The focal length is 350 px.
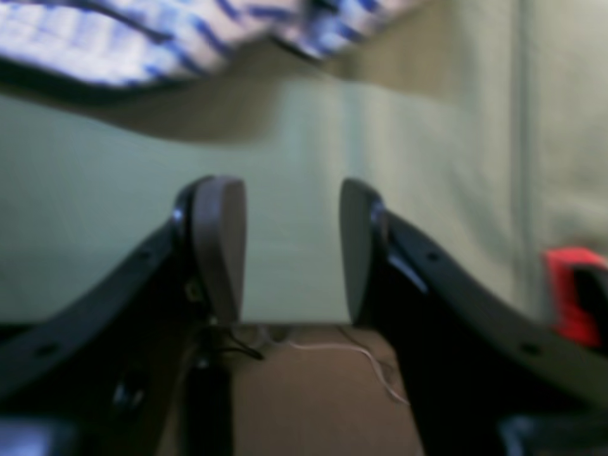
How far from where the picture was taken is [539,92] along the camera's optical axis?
24.0cm

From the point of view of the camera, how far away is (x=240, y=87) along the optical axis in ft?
0.703

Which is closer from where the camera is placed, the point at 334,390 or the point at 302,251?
the point at 302,251

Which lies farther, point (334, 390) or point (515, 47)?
point (334, 390)

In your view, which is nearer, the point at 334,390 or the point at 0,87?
the point at 0,87

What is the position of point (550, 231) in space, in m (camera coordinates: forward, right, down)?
(0.230, 0.159, 0.002)

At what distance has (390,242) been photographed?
0.284ft

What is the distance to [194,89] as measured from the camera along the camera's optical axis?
211 mm

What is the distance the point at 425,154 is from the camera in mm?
226

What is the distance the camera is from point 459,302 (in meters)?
0.066

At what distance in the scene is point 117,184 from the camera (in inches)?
7.88

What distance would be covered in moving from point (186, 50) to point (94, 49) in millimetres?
53

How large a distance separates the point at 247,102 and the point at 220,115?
1.9 centimetres

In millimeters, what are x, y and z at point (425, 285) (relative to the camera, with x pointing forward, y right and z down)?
(73, 25, 12)

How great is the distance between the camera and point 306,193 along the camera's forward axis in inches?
8.37

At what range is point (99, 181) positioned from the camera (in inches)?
7.83

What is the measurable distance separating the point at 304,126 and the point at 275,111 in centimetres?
2.0

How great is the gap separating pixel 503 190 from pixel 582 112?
0.276 ft

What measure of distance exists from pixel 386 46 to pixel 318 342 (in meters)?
0.762

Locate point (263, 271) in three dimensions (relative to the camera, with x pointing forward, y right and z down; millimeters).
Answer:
(204, -24, 26)

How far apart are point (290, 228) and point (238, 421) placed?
0.787 m
